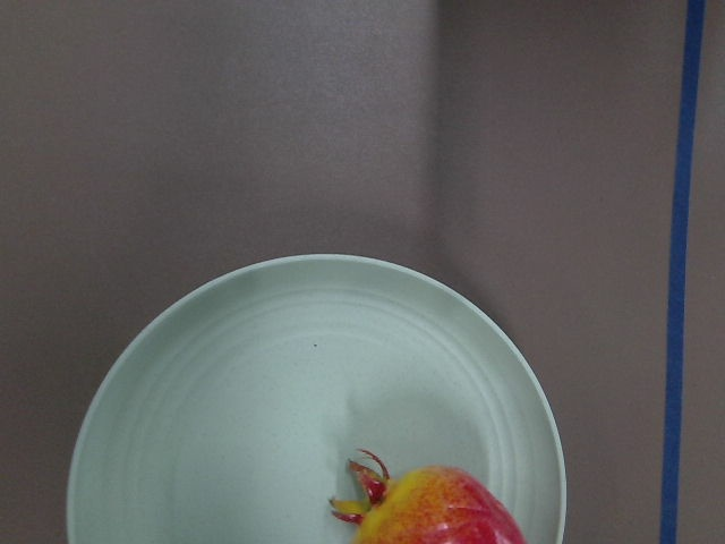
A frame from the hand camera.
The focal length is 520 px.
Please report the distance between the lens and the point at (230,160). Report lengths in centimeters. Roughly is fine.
It's about 27 centimeters away.
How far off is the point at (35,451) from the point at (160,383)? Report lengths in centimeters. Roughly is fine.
They're about 7 centimeters apart.
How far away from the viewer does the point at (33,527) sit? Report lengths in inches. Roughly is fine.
Estimated at 10 inches.
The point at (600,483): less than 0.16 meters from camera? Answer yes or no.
no
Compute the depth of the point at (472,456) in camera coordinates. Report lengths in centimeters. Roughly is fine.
It's roughly 27 centimeters from the lens.
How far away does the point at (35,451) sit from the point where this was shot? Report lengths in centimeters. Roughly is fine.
The depth is 25 centimeters.
